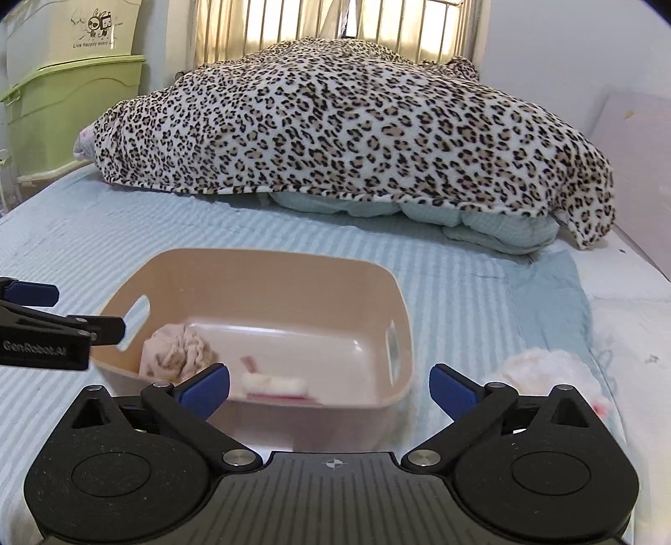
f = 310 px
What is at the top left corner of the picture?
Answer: It is a stack of plastic storage bins.
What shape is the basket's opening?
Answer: It is a rectangle with rounded corners.
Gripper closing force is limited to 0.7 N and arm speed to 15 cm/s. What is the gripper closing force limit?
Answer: 0.7 N
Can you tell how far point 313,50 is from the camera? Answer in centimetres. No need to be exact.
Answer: 108 cm
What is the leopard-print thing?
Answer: It is a blanket or bed cover.
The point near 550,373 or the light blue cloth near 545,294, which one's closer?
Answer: the point near 550,373
